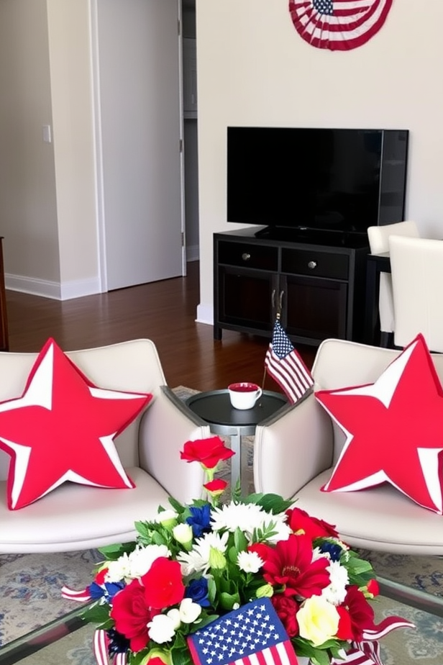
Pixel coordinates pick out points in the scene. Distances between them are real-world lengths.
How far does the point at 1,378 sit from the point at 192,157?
599 cm

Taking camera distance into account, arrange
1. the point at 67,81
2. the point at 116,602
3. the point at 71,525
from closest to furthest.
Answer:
the point at 116,602
the point at 71,525
the point at 67,81

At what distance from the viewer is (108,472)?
2553mm

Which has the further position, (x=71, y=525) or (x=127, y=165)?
(x=127, y=165)

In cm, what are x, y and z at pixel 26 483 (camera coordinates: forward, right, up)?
(247, -52, -41)

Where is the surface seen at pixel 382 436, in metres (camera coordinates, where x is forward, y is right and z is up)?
(2.48, 0.44, -0.28)

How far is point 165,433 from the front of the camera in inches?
104

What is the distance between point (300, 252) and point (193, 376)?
951mm

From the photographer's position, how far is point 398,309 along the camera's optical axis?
4155 mm

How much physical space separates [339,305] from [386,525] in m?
2.82

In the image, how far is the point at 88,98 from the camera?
683 centimetres

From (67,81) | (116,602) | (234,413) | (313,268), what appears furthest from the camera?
(67,81)

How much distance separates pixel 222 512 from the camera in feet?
5.10

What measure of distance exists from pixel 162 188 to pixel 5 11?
176 cm

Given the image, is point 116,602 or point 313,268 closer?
point 116,602

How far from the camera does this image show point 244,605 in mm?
1432

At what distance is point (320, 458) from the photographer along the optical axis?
2.69 metres

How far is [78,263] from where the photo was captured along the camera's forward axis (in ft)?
23.1

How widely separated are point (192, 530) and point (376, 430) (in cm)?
105

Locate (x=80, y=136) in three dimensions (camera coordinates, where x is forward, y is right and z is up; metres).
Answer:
(6.88, -1.06, 1.47)

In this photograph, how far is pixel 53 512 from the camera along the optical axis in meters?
2.43

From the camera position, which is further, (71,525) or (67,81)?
(67,81)

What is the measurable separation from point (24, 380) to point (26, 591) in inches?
24.8
